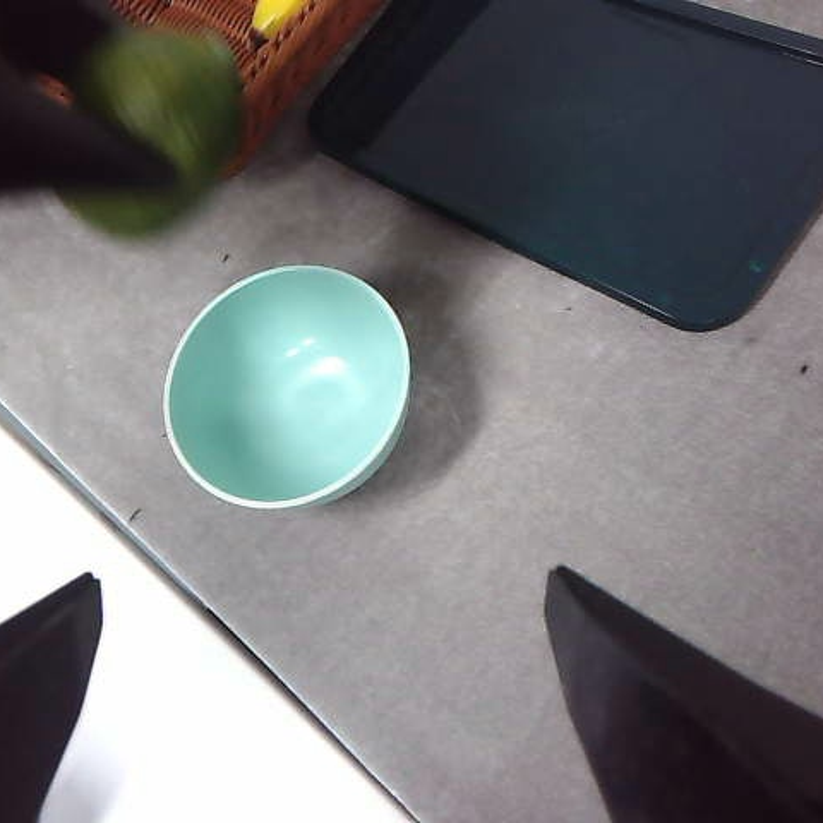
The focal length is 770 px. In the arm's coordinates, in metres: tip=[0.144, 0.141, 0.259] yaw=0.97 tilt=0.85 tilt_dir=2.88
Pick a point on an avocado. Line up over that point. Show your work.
Avocado: at (151, 122)
Going straight down, the gripper lands at: (517, 695)
Offset right in the image: about -0.073 m
Offset up in the image: about 0.154 m
Image right, in the arm's axes = (cos(yaw), sin(yaw)) = (cos(0.97), sin(0.97)) = (0.565, 0.825)
Image up, in the arm's axes = (-sin(yaw), cos(yaw)) = (-0.825, 0.565)
Move = offset right * image right + offset up * image up = -0.073 * (0.565, 0.825) + 0.154 * (-0.825, 0.565) = (-0.168, 0.027) m
Goal = tip + move = (0.144, 0.141) + (-0.168, 0.027) = (-0.024, 0.168) m
Length of the move = sqrt((-0.168)^2 + 0.027^2) = 0.170 m
Lined up to begin with (within 0.02 m)? 0.170 >= 0.02, so no
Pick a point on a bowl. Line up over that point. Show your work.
Bowl: at (287, 388)
Going straight down, the gripper lands at: (517, 695)
Offset right in the image: about -0.103 m
Offset up in the image: about 0.150 m
Image right, in the arm's axes = (cos(yaw), sin(yaw)) = (cos(0.97), sin(0.97)) = (0.565, 0.825)
Image up, in the arm's axes = (-sin(yaw), cos(yaw)) = (-0.825, 0.565)
Move = offset right * image right + offset up * image up = -0.103 * (0.565, 0.825) + 0.150 * (-0.825, 0.565) = (-0.182, 0.000) m
Goal = tip + move = (0.144, 0.141) + (-0.182, 0.000) = (-0.038, 0.141) m
Length of the move = sqrt((-0.182)^2 + 0.000^2) = 0.182 m
Lined up to begin with (within 0.02 m)? 0.182 >= 0.02, so no
